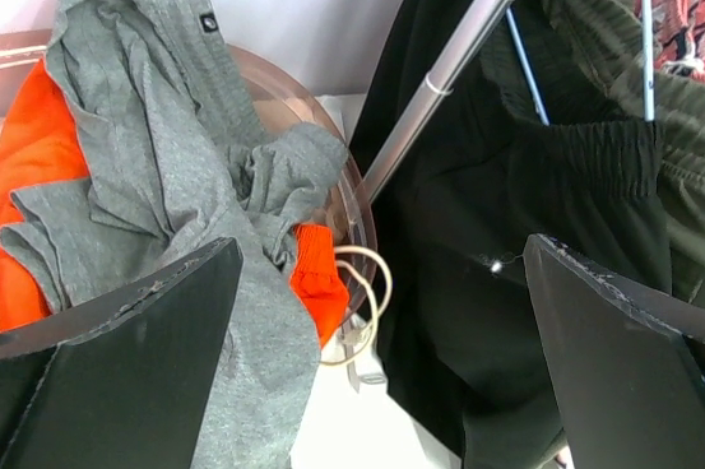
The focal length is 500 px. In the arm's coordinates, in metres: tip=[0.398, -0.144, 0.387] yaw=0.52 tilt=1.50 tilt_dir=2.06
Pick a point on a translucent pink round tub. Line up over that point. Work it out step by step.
Translucent pink round tub: pixel (346, 200)
Where the gripper would land: (278, 413)
Gap right in the picture: about 0.049 m
Gap up in the picture: about 0.208 m
Picture right, in the arm's axes = (cos(yaw), sin(yaw)) = (cos(0.52), sin(0.52)) = (0.868, 0.497)
Picture up, in the arm's axes = (-sin(yaw), cos(yaw)) = (-0.497, 0.868)
Move = gap right * picture right + gap up * picture up = 0.049 * (0.868, 0.497) + 0.208 * (-0.497, 0.868) = (-0.061, 0.205) m
Target = tip + move = (0.398, -0.144) + (-0.061, 0.205) = (0.337, 0.061) m
Length of the move = sqrt((-0.061)^2 + 0.205^2) = 0.214 m
Lined up before the move (within 0.02 m)? 0.214 >= 0.02, so no
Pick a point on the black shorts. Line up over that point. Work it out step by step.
Black shorts: pixel (510, 212)
Where the gripper would land: (278, 413)
Gap right in the picture: about 0.127 m
Gap up in the picture: about 0.108 m
Picture right, in the arm's axes = (cos(yaw), sin(yaw)) = (cos(0.52), sin(0.52)) = (0.868, 0.497)
Picture up, in the arm's axes = (-sin(yaw), cos(yaw)) = (-0.497, 0.868)
Move = gap right * picture right + gap up * picture up = 0.127 * (0.868, 0.497) + 0.108 * (-0.497, 0.868) = (0.057, 0.157) m
Target = tip + move = (0.398, -0.144) + (0.057, 0.157) = (0.455, 0.013) m
Length of the move = sqrt(0.057^2 + 0.157^2) = 0.167 m
Lined up before the move (within 0.02 m)? 0.167 >= 0.02, so no
